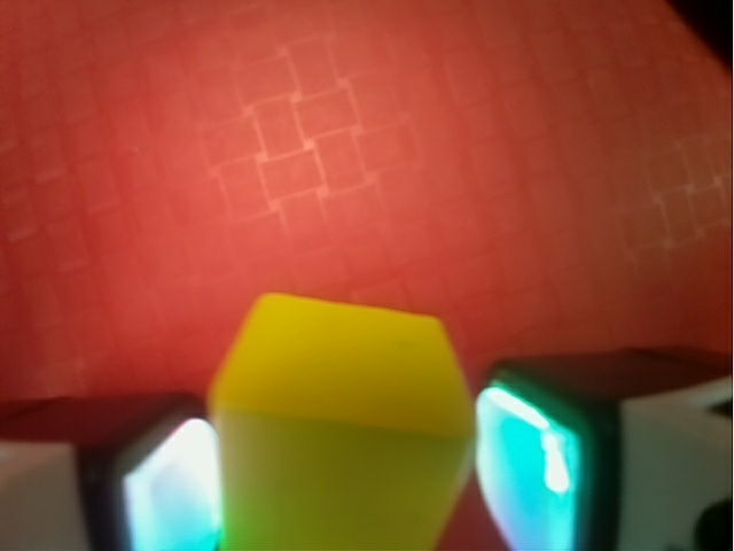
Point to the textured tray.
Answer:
(344, 138)

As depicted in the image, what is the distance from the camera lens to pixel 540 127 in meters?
0.070

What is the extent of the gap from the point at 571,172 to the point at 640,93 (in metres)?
0.023

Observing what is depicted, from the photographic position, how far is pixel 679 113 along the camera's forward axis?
7.0cm

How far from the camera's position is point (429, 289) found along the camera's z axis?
0.072 meters

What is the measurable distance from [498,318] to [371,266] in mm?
26

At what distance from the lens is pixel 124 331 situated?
7.2 cm

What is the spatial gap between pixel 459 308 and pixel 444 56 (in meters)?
0.048

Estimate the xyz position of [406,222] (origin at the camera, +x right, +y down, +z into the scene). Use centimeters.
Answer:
(1.1, -1.1, 7.1)

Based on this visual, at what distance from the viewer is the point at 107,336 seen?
72mm

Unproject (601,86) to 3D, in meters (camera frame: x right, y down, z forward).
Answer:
(0.050, -0.038, 0.070)

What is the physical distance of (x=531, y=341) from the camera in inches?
2.85

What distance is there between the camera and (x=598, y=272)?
0.072 m

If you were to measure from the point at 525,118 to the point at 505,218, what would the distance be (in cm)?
1.9

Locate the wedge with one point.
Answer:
[344, 425]

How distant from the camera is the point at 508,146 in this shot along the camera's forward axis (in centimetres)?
7.0
